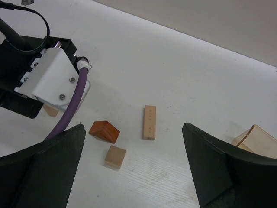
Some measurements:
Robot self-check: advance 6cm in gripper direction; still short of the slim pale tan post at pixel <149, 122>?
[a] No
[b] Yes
b
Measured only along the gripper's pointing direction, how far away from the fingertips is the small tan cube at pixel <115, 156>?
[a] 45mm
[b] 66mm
a
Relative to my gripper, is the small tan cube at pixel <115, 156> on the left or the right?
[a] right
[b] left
b
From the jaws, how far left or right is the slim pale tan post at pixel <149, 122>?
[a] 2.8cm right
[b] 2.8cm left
a
